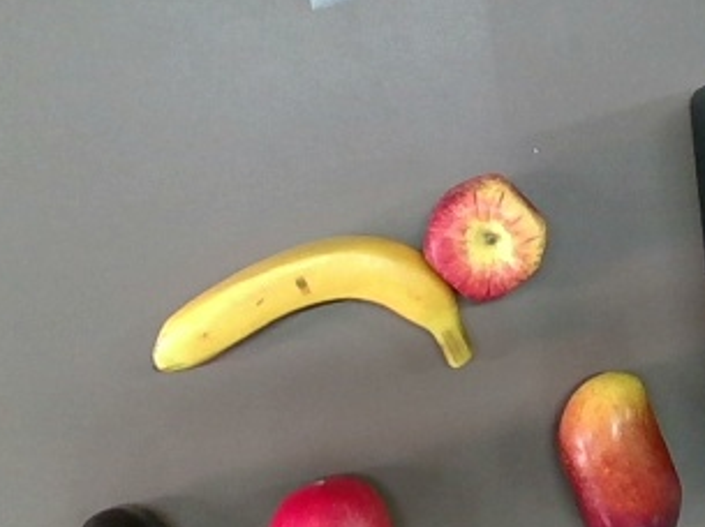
Query: Point to an apple, then give the depth in meters.
Result: x=486, y=234, 0.488 meters
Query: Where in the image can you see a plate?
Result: I don't see any plate in this image.
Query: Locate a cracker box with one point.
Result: I can't answer that: there isn't a cracker box in the photo.
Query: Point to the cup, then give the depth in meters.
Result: No cup in view, so I can't say.
Query: Does the photo show a curved yellow banana?
Result: Yes
Query: Is the oval red-yellow fruit at pixel x=618, y=465 less than 0.4 meters away from where the picture was taken?
Result: No
